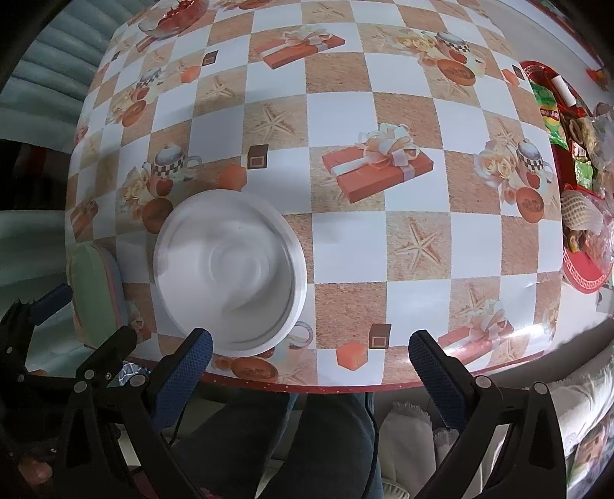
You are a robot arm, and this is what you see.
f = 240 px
### I'd like the distance from the camera to point (398, 358). Report lengths in inches. Format: JSON
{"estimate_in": 8.4}

### I'd like the distance from the camera to point (491, 123). Report lengths in inches. Format: JSON
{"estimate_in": 6.8}

### I'd like the distance from the camera to point (478, 362). Report lengths in inches. Format: JSON
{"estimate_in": 8.0}

### I'd like the distance from the camera to point (395, 308). Report lengths in inches. Format: JSON
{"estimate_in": 8.2}

### I'd like the distance from the camera to point (321, 234). Report lengths in inches. Format: JSON
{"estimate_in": 8.2}

### I'd like the distance from the camera to point (311, 73). Report lengths in inches. Format: JSON
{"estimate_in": 7.5}

### From the camera, how far is point (276, 296)? Report lengths in inches. Format: JSON
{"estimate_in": 8.3}

